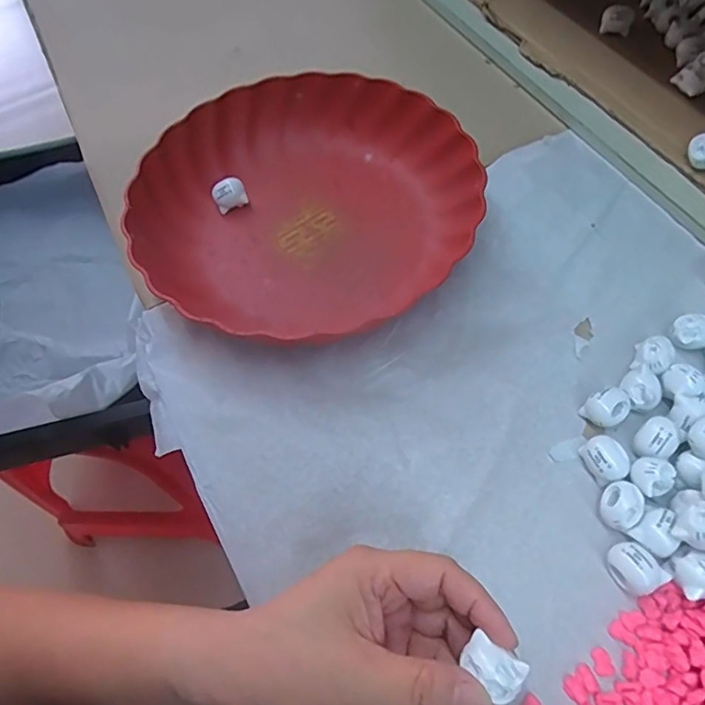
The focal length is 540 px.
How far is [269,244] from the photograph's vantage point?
1.348 feet

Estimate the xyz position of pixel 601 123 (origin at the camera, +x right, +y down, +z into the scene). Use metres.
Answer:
(0.202, -0.186, 0.437)

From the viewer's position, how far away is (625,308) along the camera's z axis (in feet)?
1.190

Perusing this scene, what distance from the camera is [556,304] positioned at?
36.7cm

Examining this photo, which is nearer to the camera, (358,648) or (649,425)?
(358,648)

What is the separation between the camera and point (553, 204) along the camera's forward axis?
40.2cm

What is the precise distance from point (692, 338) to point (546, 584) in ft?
0.580

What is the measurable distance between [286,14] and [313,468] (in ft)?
2.448

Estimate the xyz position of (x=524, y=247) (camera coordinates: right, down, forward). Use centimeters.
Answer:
(12.5, -7.6, 39.0)

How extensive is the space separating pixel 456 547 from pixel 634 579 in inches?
3.47

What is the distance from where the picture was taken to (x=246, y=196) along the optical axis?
42.8 centimetres

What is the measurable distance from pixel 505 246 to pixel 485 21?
0.893 feet

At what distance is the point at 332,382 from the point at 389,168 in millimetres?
200

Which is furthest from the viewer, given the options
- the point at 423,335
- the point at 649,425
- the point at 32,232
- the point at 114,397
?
the point at 32,232

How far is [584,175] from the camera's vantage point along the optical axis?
415 mm

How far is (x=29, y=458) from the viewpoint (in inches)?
23.32

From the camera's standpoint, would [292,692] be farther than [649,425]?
No

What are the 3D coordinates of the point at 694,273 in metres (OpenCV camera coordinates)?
(0.236, -0.054, 0.371)

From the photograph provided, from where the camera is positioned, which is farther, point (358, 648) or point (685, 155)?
point (685, 155)

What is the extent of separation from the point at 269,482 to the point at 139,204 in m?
0.224

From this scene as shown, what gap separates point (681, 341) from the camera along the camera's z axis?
1.097 ft

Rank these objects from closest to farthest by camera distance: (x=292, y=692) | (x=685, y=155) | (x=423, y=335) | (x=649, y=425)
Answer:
(x=292, y=692)
(x=649, y=425)
(x=423, y=335)
(x=685, y=155)

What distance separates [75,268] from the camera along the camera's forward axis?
77.2cm
